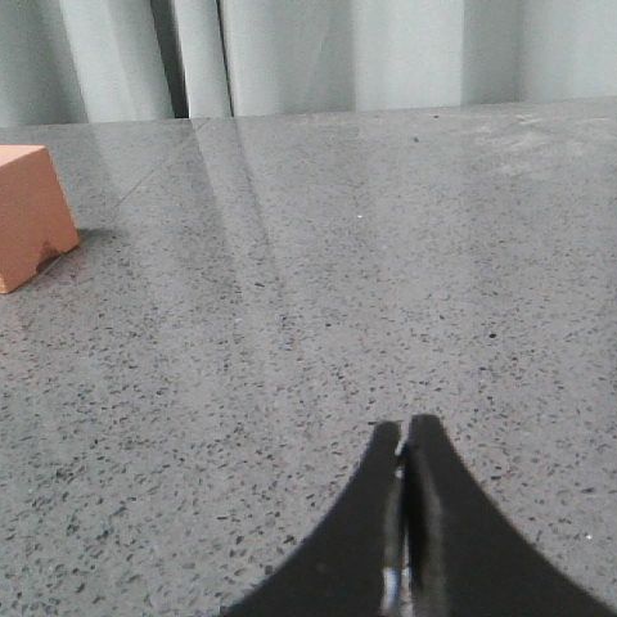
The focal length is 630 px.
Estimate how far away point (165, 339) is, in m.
0.285
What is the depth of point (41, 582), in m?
0.179
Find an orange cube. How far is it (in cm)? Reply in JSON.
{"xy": [36, 225], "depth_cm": 34.6}
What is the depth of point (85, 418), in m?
0.240
